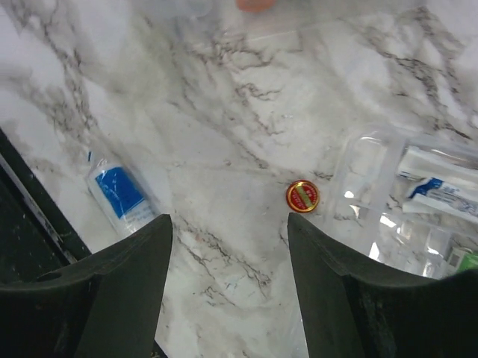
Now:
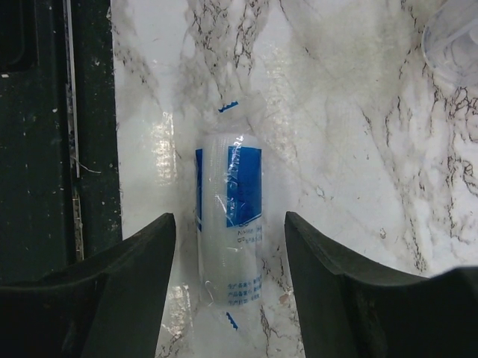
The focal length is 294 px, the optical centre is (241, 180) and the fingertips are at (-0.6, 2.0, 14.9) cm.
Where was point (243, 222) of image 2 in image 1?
[126, 211]
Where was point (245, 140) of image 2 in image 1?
[104, 167]
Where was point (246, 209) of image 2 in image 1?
[126, 202]
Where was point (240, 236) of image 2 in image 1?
[129, 218]
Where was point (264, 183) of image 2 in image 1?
[141, 180]
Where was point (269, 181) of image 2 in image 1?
[145, 177]
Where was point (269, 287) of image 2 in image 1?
[185, 236]
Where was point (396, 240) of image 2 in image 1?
[238, 161]
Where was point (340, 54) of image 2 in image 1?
[136, 79]
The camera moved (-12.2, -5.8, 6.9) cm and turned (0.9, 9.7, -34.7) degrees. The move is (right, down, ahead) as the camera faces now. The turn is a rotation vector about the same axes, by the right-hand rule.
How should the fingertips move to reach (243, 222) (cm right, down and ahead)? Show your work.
Same point in image 1: (126, 211)
Lens distortion: small
Without the rotation = (126, 211) rotated by (-0.9, -9.7, 34.7) degrees = (69, 126)
Parallax in x = 69 - 243 = -174 px
Pixels from centre = 69 - 241 = -172 px
Depth = (focal length * move right - pixels from centre * move ahead) / parallax = (294 * (-12.2) - (-172) * 6.9) / (-174) = (-3586.8 - (-1186.8)) / (-174) = -2400 / (-174) = 13.8 cm
Right of the camera = (x - centre x) * depth / focal length = (243 - 241) * 13.8 / 294 = 0.1 cm
Down from the camera = (y - centre y) * depth / focal length = (222 - 180) * 13.8 / 294 = 2.0 cm
From the fingertips = (right, down, depth) - fingertips = (0.1, 2.0, 13.8) - (-0.6, 2.0, 14.9) = (0.7, 0.0, -1.1) cm
Between the fingers? yes
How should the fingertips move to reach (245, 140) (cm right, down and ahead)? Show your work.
Same point in image 1: (104, 167)
Lens distortion: small
Without the rotation = (104, 167) rotated by (-0.9, -9.7, 34.7) degrees = (76, 72)
Parallax in x = 76 - 245 = -169 px
Pixels from centre = 76 - 241 = -165 px
Depth = (focal length * move right - pixels from centre * move ahead) / parallax = (294 * (-12.2) - (-165) * 6.9) / (-169) = (-3586.8 - (-1138.5)) / (-169) = -2448.3 / (-169) = 14.5 cm
Right of the camera = (x - centre x) * depth / focal length = (245 - 241) * 14.5 / 294 = 0.2 cm
Down from the camera = (y - centre y) * depth / focal length = (140 - 180) * 14.5 / 294 = -2.0 cm
From the fingertips = (right, down, depth) - fingertips = (0.2, -2.0, 14.5) - (-0.6, 2.0, 14.9) = (0.8, -4.0, -0.4) cm
Between the fingers? no
